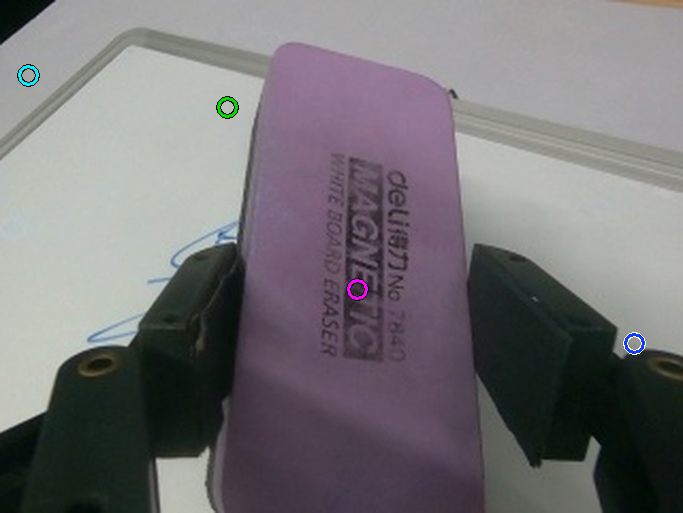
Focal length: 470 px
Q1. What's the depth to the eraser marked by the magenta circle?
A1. Approximately 0.091 m.

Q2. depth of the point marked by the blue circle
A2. Approximately 0.156 m.

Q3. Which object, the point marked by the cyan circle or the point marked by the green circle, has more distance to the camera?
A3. The point marked by the cyan circle.

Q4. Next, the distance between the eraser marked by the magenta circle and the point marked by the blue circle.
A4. Approximately 0.114 m.

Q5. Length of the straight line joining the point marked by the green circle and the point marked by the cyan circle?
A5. Approximately 0.224 m.

